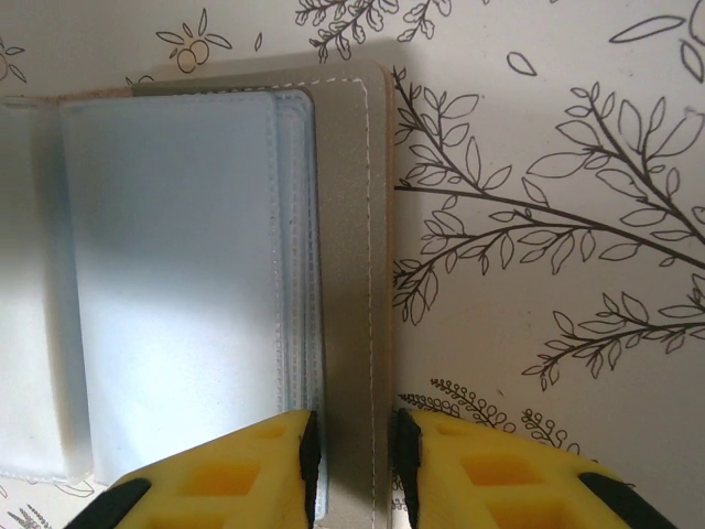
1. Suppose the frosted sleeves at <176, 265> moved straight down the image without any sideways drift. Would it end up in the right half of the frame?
no
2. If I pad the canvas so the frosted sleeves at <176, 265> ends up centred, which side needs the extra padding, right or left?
left
